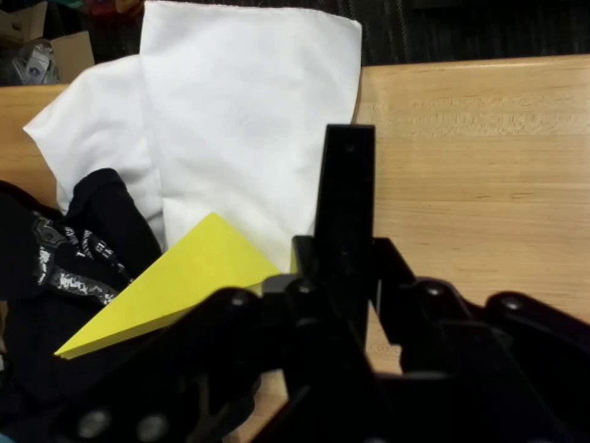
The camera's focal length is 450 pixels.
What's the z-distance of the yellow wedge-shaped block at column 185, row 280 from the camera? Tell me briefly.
Around 0.327 meters.

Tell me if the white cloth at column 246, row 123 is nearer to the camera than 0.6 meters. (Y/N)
Y.

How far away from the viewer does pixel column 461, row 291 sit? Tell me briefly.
Close to 0.369 meters.

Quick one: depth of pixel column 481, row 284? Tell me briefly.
Looks like 0.365 meters.

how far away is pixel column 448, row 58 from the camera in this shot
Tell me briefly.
Around 1.226 meters.

